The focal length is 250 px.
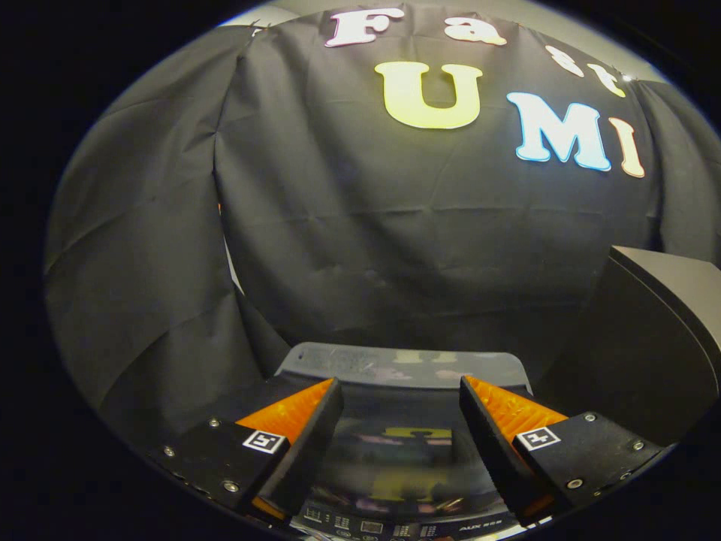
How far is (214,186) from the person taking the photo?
0.554 meters

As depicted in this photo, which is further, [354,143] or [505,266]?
[505,266]

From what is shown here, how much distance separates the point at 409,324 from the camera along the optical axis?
738 mm

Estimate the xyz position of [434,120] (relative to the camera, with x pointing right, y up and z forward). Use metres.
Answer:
(0.182, 0.489, 0.549)

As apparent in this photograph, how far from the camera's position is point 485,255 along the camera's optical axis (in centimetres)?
65.5

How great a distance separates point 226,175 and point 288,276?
14.84 inches

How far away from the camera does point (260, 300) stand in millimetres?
711

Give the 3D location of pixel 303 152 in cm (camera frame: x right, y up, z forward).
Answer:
(-16.5, 35.6, 57.8)

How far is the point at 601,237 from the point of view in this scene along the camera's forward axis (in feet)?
1.779

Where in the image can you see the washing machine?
(398, 368)

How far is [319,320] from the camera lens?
2.403ft

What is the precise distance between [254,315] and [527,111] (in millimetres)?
1124

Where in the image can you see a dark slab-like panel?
(668, 330)

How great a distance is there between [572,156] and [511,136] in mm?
232

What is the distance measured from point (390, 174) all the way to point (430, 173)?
0.362ft

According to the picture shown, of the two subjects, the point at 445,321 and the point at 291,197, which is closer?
the point at 291,197

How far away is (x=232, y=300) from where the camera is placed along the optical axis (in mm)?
637

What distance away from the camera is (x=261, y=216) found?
2.006 ft
